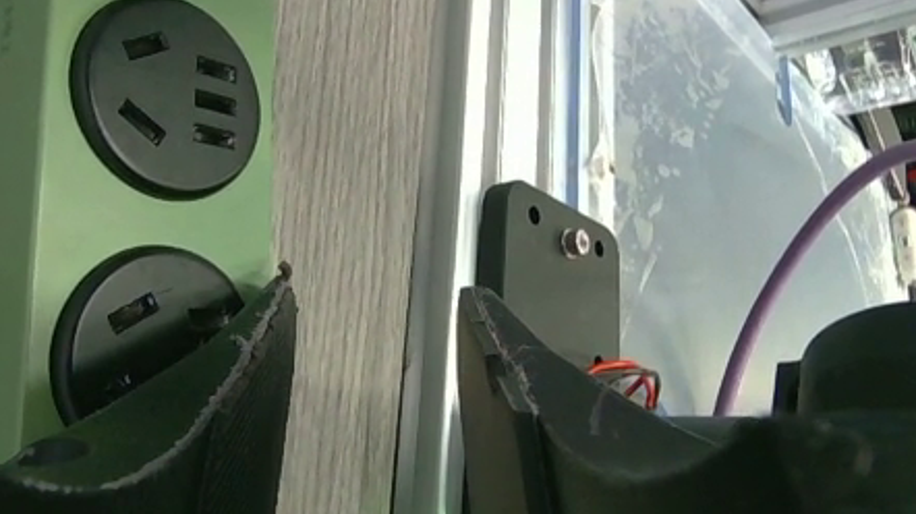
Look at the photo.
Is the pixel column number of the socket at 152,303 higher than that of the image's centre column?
no
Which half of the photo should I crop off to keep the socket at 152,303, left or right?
right
